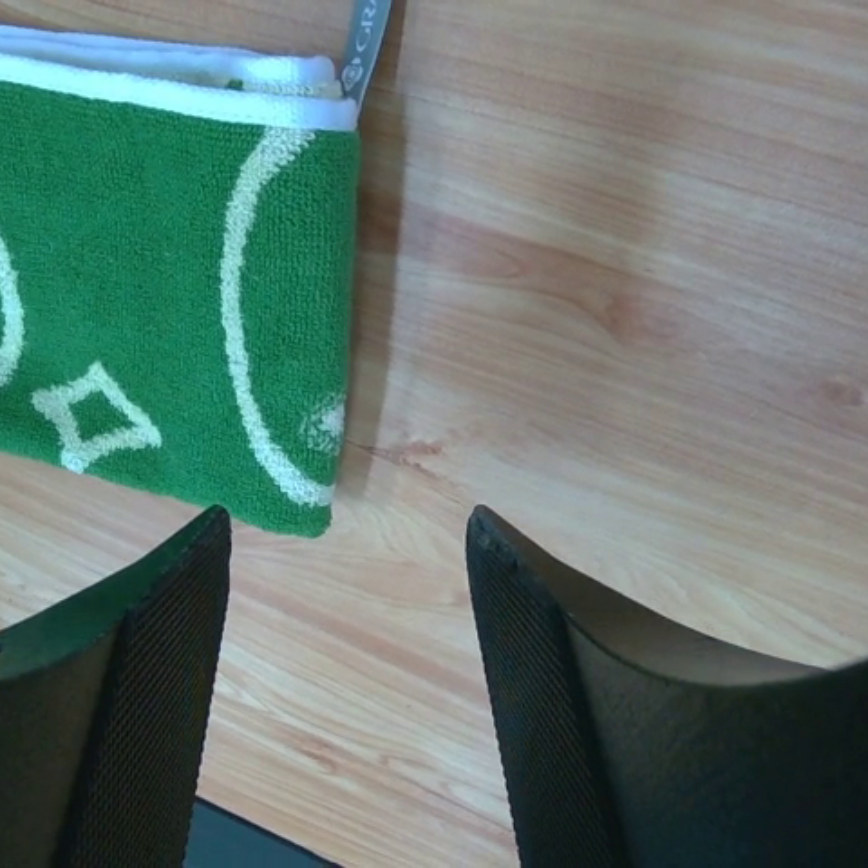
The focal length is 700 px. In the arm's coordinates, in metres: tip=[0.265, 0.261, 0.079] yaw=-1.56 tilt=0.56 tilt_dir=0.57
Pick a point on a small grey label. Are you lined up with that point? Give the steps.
Small grey label: at (366, 37)
Spot straight below the gripper: (419, 420)
Gap right in the image: about -0.015 m
Gap up in the image: about 0.099 m
Image right, in the arm's axes = (cos(yaw), sin(yaw)) = (cos(-1.56), sin(-1.56)) = (0.011, -1.000)
Image up, in the arm's axes = (-sin(yaw), cos(yaw)) = (1.000, 0.011)
Move = gap right * image right + gap up * image up = -0.015 * (0.011, -1.000) + 0.099 * (1.000, 0.011) = (0.099, 0.016) m
Goal = tip + move = (0.265, 0.261) + (0.099, 0.016) = (0.364, 0.277) m
Length of the move = sqrt(0.099^2 + 0.016^2) = 0.100 m
Lined up (within 0.02 m)? 0.100 >= 0.02, so no
